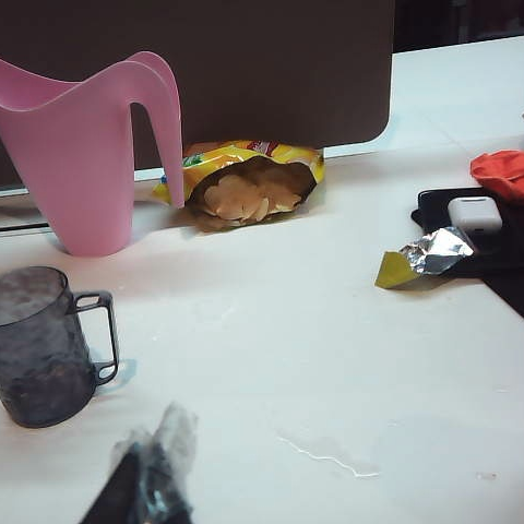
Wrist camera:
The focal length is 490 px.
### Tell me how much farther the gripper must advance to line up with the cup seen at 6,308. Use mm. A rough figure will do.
237 mm or so.

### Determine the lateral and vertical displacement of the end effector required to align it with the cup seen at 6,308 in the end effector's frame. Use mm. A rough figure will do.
Go 137 mm left and 146 mm down.

